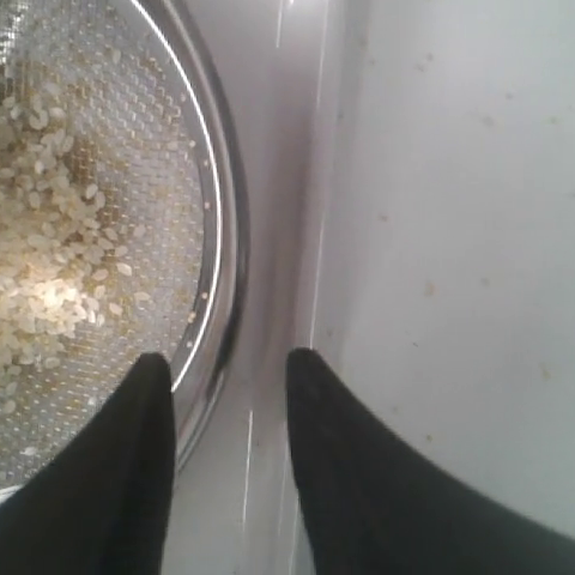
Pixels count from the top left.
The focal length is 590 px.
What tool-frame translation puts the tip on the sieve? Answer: left: 1.9 cm; up: 5.3 cm; forward: 7.6 cm
